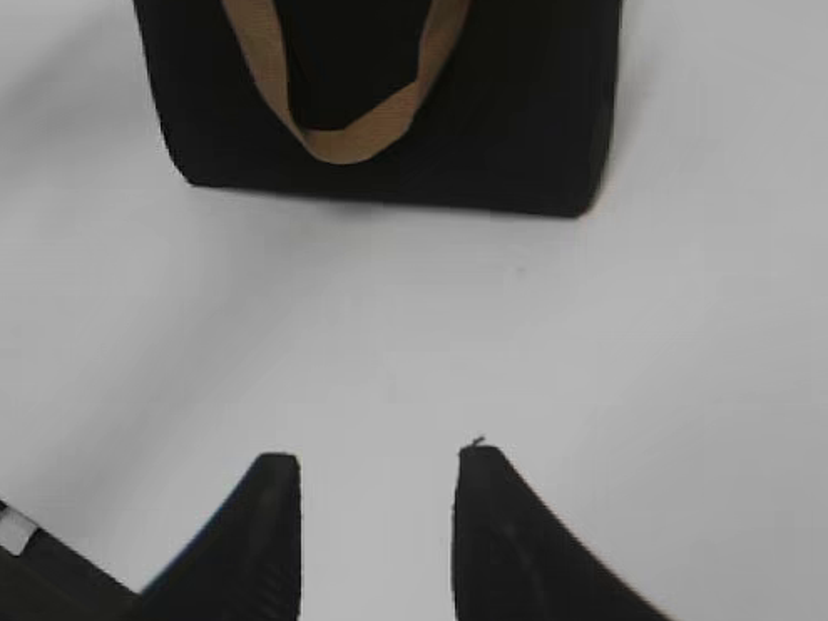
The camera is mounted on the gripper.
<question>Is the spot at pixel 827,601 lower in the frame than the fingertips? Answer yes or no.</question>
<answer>Yes.</answer>
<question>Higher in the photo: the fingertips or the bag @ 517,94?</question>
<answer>The bag @ 517,94.</answer>
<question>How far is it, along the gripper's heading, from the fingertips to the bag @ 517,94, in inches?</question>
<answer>12.5</answer>
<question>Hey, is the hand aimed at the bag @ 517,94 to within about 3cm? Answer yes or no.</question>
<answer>No.</answer>
